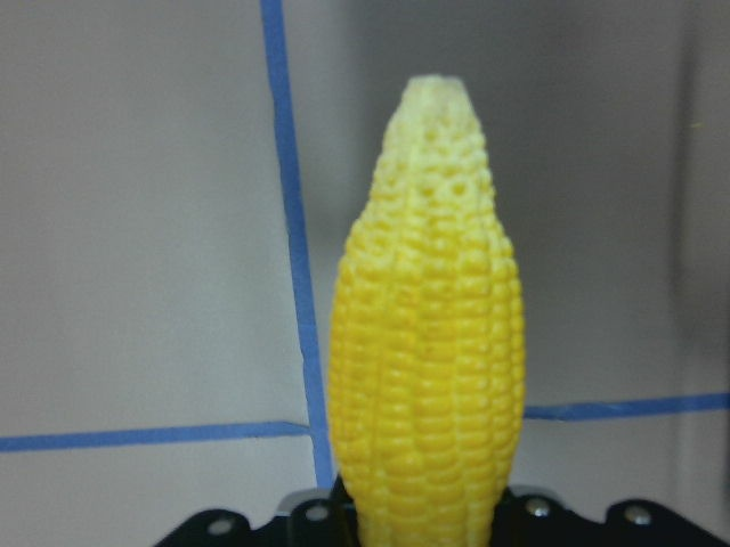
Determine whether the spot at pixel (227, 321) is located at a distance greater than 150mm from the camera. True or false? true
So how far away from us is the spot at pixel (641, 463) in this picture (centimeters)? ~28cm
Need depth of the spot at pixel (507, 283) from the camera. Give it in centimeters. ~12cm
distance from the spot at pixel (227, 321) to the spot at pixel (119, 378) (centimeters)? ~7cm
